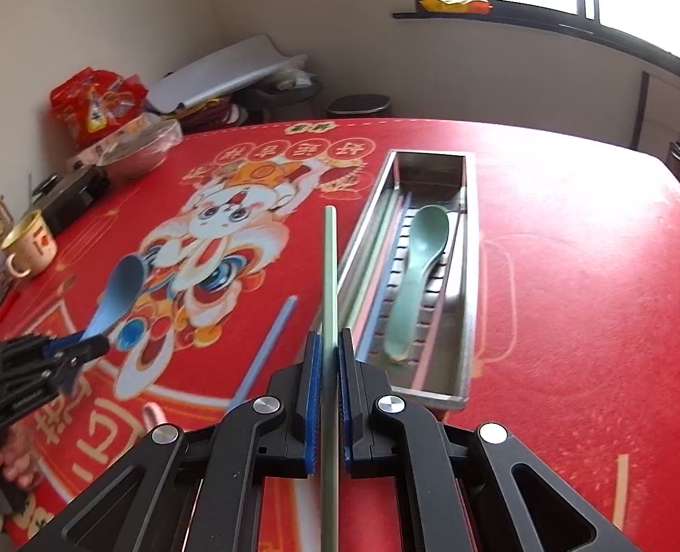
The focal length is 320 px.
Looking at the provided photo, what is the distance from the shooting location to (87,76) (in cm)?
56.3

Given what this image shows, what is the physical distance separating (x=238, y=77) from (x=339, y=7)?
494mm

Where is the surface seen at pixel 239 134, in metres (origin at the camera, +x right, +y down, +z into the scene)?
(-0.209, -0.296, 0.607)

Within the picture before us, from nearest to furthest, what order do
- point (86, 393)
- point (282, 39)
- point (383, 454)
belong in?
point (383, 454) < point (86, 393) < point (282, 39)

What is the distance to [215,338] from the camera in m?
0.248

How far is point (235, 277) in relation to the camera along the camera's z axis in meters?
0.297

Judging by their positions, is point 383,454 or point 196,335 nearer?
point 383,454

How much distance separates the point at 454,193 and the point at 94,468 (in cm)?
44.5

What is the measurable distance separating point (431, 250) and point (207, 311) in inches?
7.86

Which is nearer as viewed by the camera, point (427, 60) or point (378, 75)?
point (427, 60)

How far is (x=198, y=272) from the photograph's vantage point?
31.1 centimetres

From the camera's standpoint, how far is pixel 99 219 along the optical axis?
460mm

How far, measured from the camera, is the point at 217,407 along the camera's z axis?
204 mm

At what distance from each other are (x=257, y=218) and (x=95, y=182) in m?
0.475

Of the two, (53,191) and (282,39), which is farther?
(282,39)

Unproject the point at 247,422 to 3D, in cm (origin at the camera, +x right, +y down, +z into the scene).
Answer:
(-2.2, 3.6, 7.2)

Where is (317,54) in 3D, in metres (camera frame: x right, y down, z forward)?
(-0.084, -0.889, 1.080)

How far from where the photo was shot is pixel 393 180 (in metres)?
0.351

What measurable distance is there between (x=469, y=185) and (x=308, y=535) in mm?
305

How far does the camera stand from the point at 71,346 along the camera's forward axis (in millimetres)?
184

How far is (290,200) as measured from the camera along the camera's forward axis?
38.0 cm

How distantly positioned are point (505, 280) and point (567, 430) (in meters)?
0.134

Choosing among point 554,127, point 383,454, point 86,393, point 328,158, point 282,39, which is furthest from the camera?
point 282,39
